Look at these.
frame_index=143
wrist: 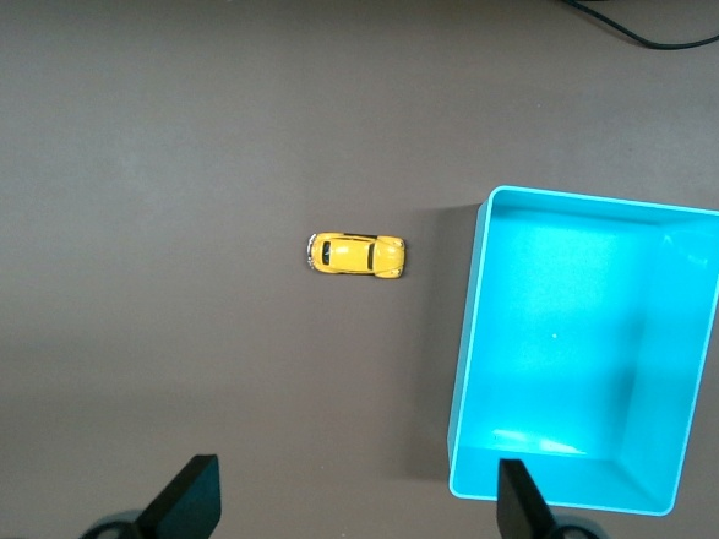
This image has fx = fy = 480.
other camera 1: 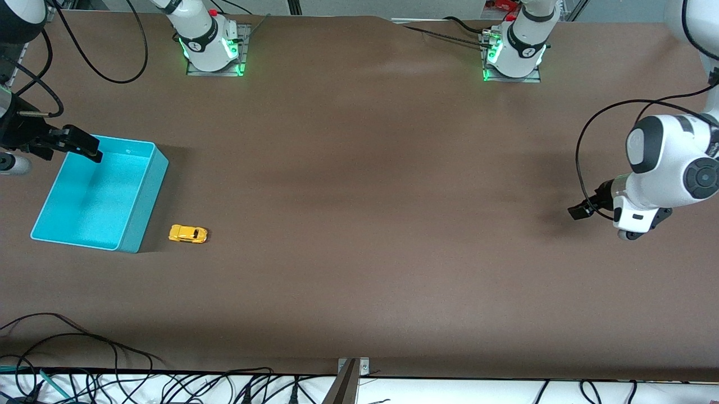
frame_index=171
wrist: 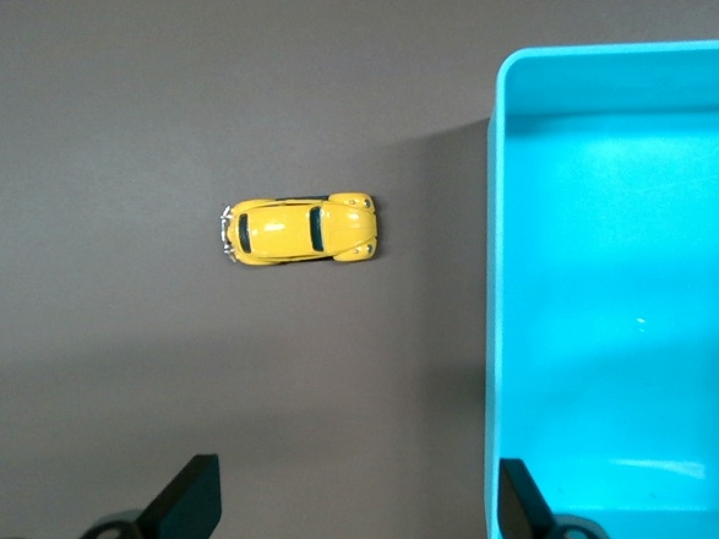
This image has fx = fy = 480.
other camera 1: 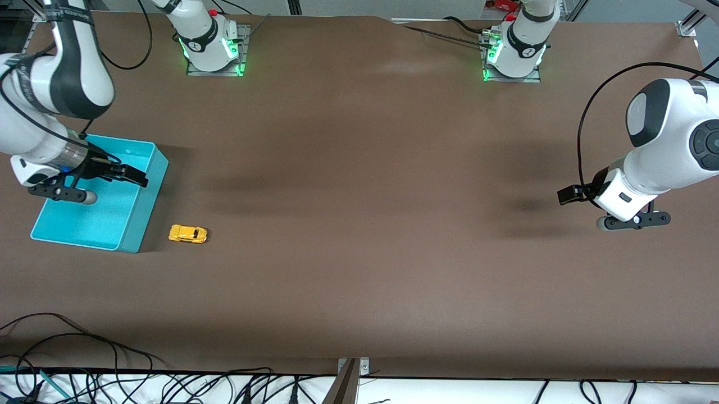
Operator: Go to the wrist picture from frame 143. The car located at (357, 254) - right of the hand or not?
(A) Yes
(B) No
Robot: B
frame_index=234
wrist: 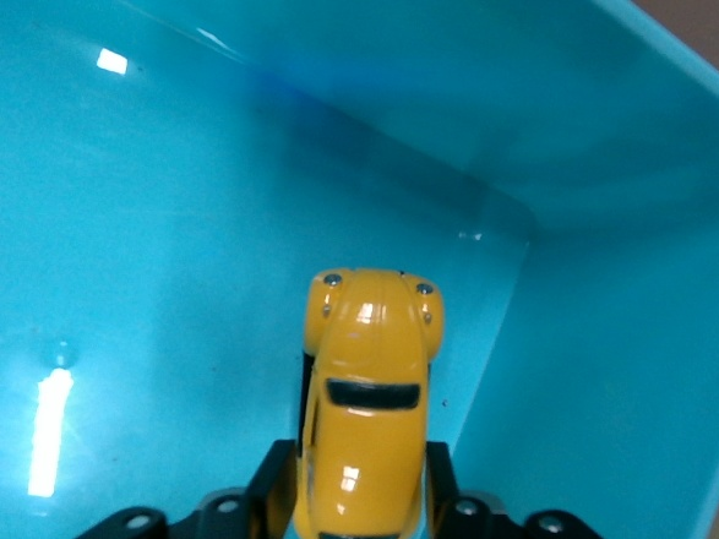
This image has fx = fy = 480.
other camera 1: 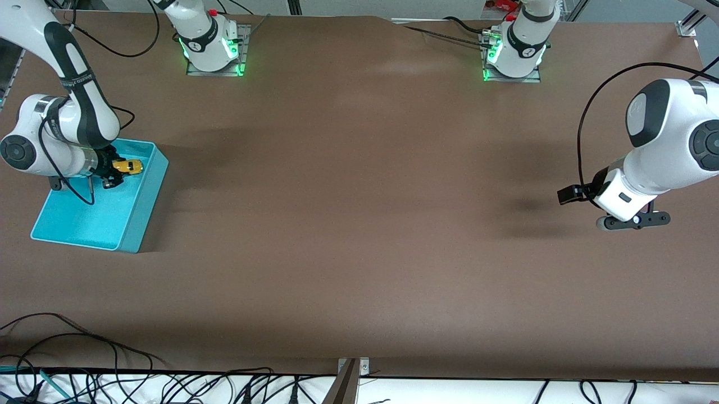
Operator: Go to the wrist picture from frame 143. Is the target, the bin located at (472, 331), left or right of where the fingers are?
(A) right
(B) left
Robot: A
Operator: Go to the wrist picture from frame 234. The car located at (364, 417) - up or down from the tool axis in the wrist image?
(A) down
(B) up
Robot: B
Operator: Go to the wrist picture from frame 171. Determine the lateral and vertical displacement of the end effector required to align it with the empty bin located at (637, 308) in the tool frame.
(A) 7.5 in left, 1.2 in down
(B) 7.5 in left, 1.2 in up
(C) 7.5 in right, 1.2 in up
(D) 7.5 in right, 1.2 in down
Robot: C
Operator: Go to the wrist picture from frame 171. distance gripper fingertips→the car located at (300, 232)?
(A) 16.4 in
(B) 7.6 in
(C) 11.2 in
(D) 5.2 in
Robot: B
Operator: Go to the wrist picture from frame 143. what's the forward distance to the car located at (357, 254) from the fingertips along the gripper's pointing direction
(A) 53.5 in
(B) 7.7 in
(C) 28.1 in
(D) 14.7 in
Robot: D
